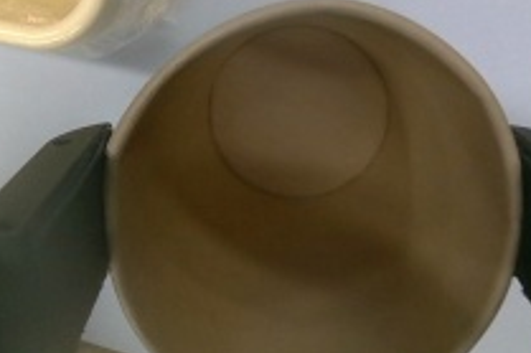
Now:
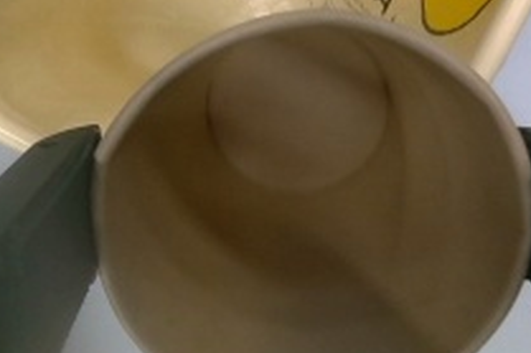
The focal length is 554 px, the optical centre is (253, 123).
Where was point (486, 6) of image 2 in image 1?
out of view
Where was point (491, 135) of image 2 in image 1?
on the gripper
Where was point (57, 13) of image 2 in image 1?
out of view
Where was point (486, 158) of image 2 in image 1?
on the gripper
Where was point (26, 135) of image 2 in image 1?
out of view
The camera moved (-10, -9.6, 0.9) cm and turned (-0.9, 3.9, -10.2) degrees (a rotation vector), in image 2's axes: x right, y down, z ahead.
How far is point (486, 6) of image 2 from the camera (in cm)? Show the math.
In image 1: out of view, so can't triangulate
Depth by eye ≈ 17.1 cm
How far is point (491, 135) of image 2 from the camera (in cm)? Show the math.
In image 1: it moves with the camera, so can't triangulate
Depth by eye ≈ 8.3 cm
